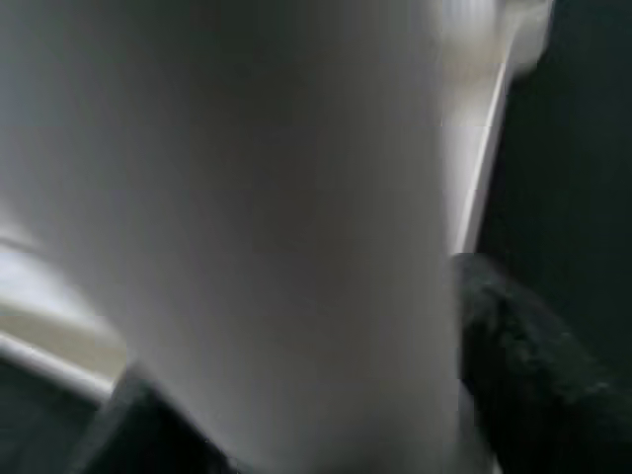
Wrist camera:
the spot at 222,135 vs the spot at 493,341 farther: spot at 493,341
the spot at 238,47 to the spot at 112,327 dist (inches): 1.7
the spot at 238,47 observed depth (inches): 1.6
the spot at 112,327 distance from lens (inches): 2.3
